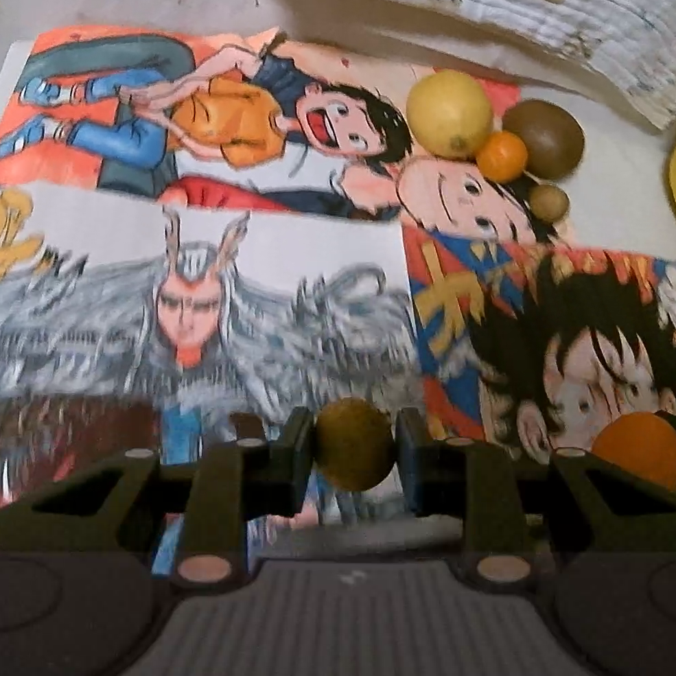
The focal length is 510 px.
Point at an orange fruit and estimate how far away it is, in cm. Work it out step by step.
Pixel: (504, 157)
Endpoints: (483, 143), (522, 172)
Apparent size = sqrt((522 - 483)**2 + (172 - 143)**2) = 49 px
Physical size ~ 3.2 cm
Distance = focal length * physical size / apparent size = 510 * 3.2 / 49 = 33.3 cm
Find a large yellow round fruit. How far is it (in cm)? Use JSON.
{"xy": [450, 114], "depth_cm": 29.3}
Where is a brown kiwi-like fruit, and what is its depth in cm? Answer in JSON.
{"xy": [553, 136], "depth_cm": 32.2}
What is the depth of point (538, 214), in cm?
32.1
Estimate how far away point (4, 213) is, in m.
0.203
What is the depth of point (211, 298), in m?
0.229
